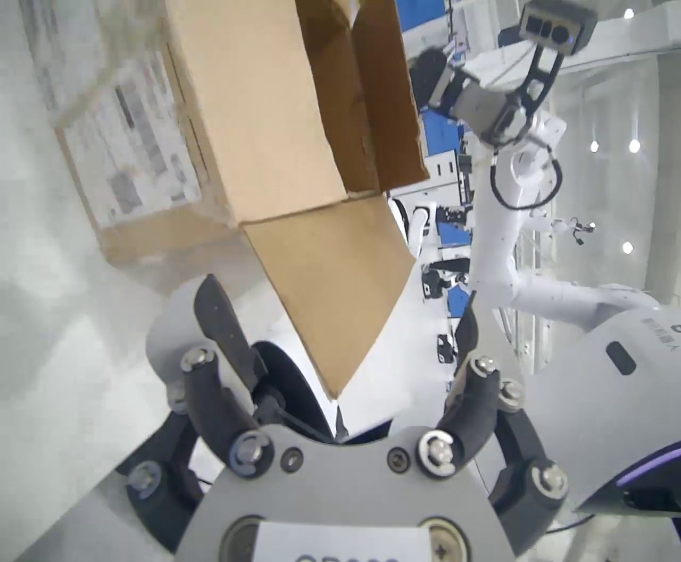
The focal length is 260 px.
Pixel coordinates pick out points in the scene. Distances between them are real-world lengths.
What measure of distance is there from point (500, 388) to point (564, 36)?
1.136 ft

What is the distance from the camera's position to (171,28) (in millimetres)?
111

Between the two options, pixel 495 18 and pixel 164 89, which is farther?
pixel 495 18

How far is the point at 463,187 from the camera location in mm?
2875

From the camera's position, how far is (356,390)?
207.8 cm

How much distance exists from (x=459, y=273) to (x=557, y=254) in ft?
9.147

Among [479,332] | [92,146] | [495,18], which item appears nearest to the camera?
[479,332]

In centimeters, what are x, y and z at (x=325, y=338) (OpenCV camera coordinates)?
(-1.4, 3.9, 17.3)

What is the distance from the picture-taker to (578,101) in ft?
13.895

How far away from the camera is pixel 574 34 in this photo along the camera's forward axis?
207 mm

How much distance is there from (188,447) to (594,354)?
0.543 meters

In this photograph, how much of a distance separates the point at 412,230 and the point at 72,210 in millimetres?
2316

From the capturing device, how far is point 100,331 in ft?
0.639

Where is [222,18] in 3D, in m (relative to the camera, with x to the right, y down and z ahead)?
(-0.071, -0.148, 0.133)

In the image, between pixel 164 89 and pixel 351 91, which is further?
pixel 351 91

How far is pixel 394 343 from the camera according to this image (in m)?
2.937

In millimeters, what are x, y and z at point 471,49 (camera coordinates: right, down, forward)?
(2216, -4157, 4269)

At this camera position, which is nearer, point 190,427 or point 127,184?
point 190,427

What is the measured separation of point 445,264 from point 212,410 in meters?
4.368

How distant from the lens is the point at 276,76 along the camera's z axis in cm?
17.0

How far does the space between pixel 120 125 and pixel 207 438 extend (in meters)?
0.188

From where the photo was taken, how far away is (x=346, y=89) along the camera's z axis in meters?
0.359

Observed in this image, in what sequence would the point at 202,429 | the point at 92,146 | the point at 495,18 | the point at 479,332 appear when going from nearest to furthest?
the point at 202,429
the point at 479,332
the point at 92,146
the point at 495,18
